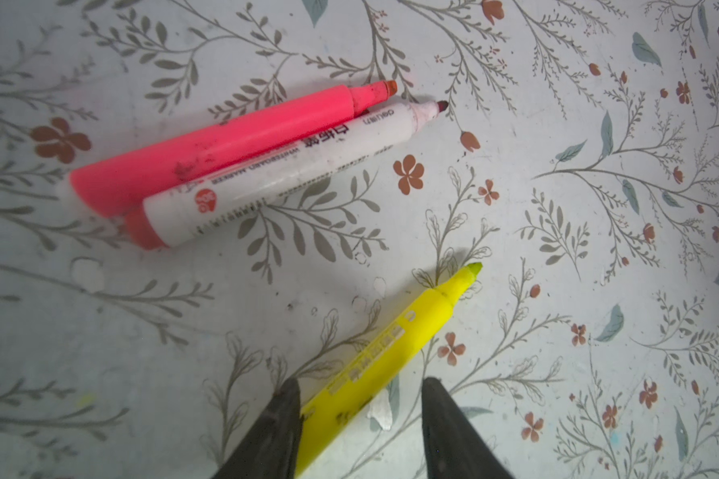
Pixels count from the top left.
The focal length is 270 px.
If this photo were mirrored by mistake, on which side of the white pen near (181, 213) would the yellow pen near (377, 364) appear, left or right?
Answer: left
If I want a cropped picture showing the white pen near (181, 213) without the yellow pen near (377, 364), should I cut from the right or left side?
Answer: right
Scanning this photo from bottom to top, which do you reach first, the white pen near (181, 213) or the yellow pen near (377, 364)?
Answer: the yellow pen
